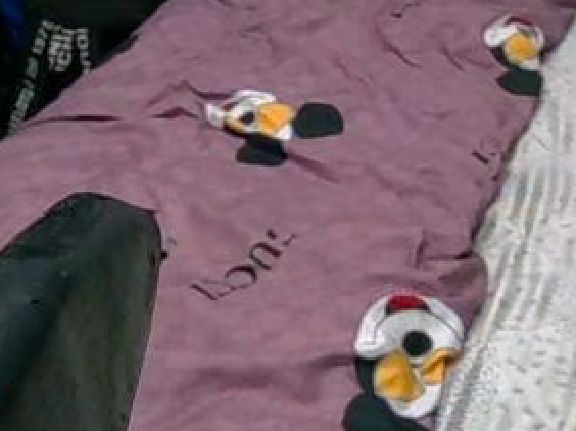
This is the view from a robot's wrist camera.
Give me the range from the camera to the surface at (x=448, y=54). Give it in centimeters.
87.0 cm
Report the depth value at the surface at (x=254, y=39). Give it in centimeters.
94.2 cm
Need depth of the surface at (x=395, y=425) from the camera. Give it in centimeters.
52.2 cm
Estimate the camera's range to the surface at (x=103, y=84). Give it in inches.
35.7 in
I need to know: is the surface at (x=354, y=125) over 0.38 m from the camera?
yes
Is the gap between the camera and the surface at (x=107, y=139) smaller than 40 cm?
no
